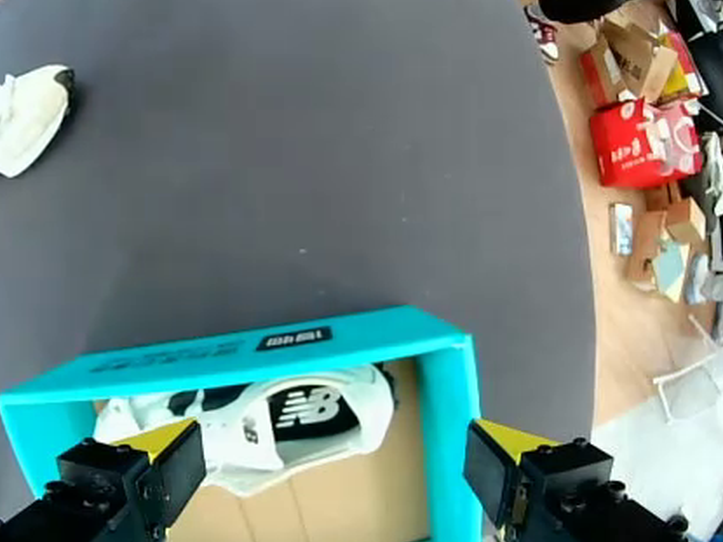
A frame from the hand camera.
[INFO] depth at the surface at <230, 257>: 33 centimetres.
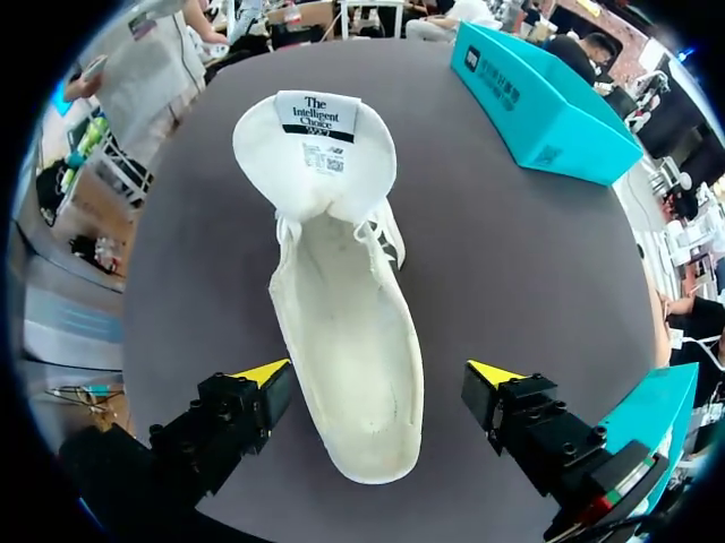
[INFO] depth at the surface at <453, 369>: 21 centimetres.
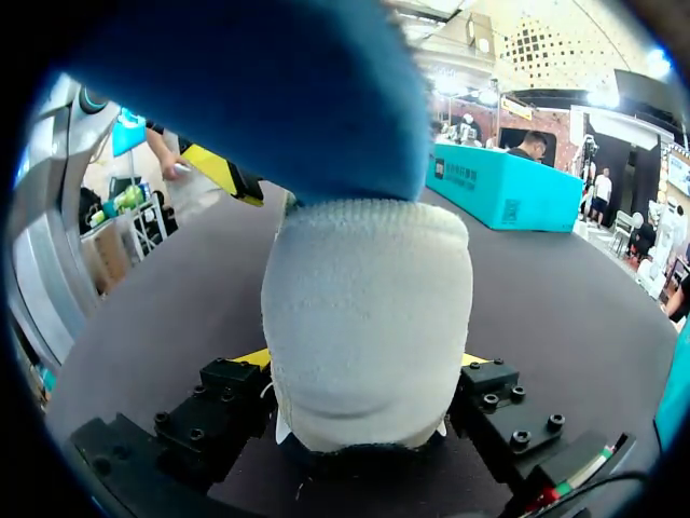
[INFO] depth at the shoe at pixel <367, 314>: 5 centimetres.
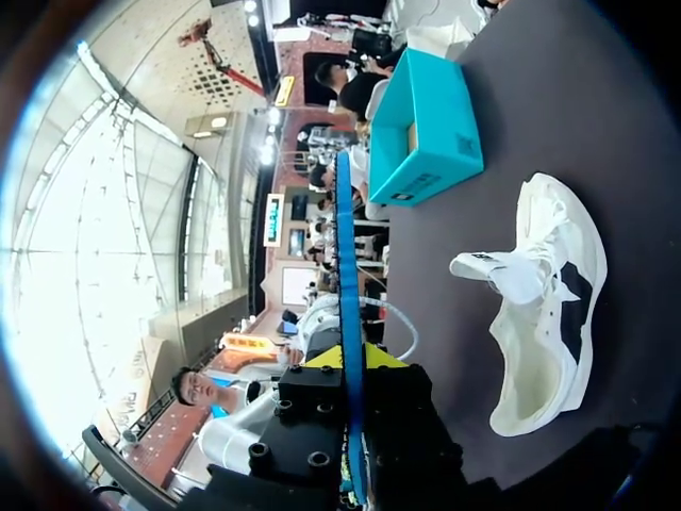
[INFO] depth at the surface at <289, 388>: 7 centimetres.
